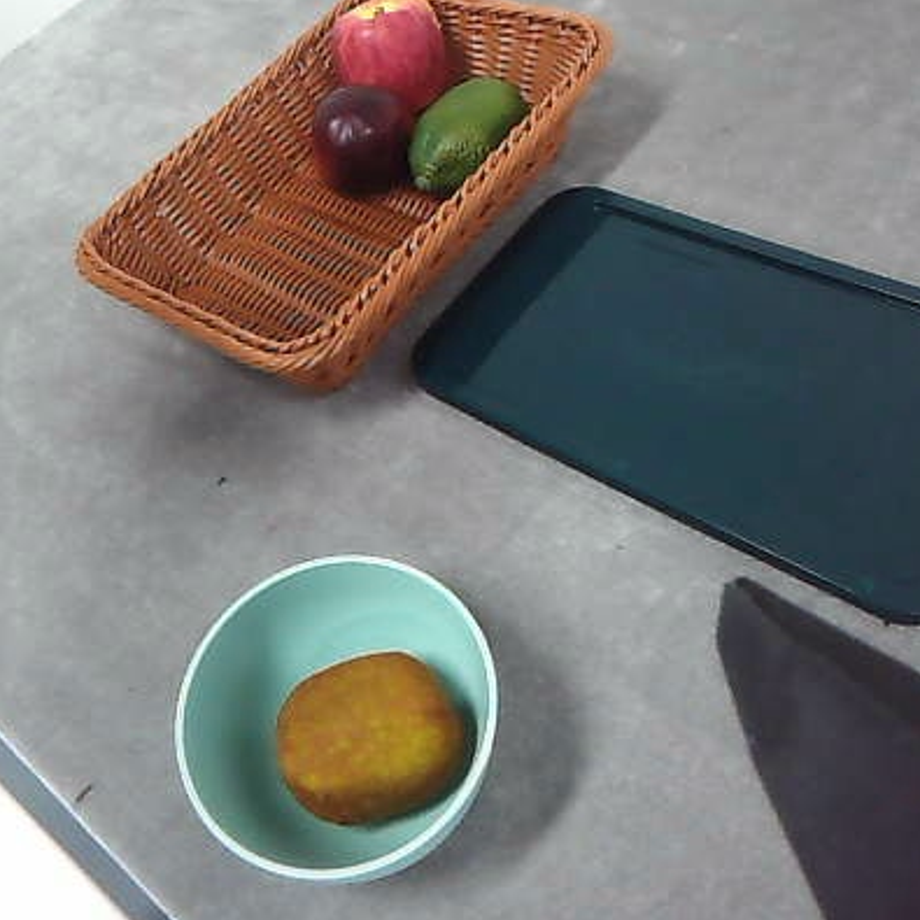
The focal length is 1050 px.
**Would the bowl near <234, 671> have to move leftward in the picture to reach its centre?**
no

**Suppose two copies of the bowl near <234, 671> slid sideways at the same speed in opposite directions. Which way, left or right, is the one that exits the photo last going?**
right

**With one ping from a sonar on the camera, would it pick up the echo off the yellow-brown fruit before the one off the red apple?**
yes

